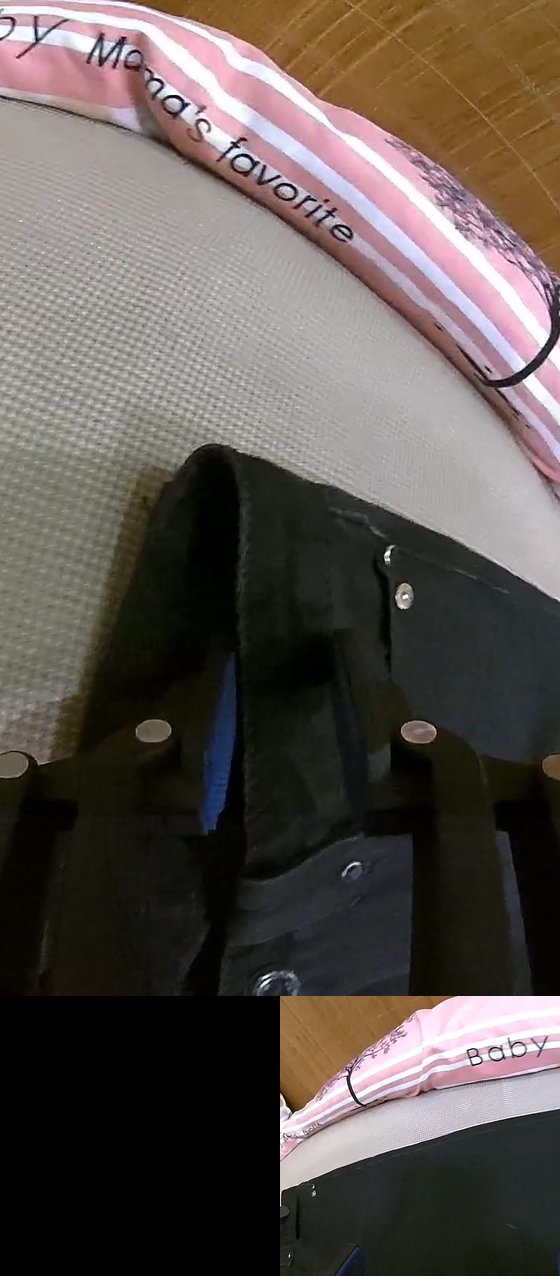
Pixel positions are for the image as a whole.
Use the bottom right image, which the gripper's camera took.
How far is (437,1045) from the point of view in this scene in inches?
10.91

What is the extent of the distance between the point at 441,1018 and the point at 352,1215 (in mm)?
258

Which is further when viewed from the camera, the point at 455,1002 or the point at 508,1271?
the point at 455,1002

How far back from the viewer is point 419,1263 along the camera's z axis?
164 millimetres

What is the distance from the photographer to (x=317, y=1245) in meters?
0.239

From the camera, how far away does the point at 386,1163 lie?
10.19 inches

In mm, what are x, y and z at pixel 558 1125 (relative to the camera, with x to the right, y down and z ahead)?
(123, -14, 181)

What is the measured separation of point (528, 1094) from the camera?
225mm

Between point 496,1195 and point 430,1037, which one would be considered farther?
point 430,1037

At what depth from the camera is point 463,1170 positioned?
201 millimetres

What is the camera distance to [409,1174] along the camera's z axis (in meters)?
0.230

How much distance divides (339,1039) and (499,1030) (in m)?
0.422

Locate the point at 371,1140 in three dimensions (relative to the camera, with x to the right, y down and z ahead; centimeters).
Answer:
(-6.7, 0.4, 31.4)

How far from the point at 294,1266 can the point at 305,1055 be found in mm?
537

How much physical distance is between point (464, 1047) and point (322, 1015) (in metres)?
0.400

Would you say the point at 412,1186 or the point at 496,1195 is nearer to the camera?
the point at 496,1195

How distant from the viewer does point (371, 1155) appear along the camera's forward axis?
0.292 metres
